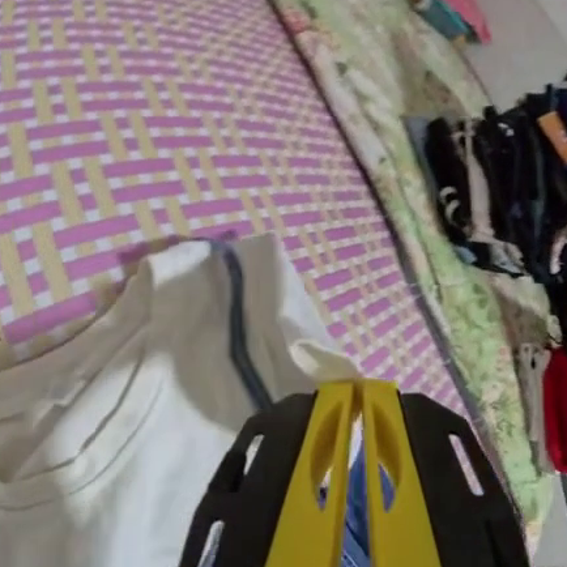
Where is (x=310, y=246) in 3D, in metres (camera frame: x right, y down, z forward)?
(0.032, -0.047, 0.465)

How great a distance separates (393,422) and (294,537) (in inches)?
1.71

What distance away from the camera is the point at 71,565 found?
7.26 inches

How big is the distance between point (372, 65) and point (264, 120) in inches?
14.06

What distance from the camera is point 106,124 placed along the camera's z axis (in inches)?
13.90

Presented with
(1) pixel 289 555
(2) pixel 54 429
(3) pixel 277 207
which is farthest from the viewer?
(3) pixel 277 207

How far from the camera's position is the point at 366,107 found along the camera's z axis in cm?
62.5

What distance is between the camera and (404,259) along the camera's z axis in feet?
1.967

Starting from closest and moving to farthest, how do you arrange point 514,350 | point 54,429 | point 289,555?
point 289,555 → point 54,429 → point 514,350

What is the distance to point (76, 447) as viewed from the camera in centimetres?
22.7

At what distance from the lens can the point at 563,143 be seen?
511mm

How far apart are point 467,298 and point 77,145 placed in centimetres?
60.9

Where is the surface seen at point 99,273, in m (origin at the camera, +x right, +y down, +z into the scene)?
(-0.152, -0.014, 0.296)

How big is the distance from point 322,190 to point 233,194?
15.6 centimetres

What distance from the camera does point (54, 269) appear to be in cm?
27.4

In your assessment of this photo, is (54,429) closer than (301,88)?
Yes

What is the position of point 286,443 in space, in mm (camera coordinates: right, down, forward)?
(0, 40, 89)

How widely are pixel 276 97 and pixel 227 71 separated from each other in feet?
0.279

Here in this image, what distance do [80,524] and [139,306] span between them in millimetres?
171

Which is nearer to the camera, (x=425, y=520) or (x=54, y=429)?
(x=425, y=520)

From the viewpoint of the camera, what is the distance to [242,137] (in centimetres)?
46.7

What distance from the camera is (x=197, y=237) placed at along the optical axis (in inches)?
14.53
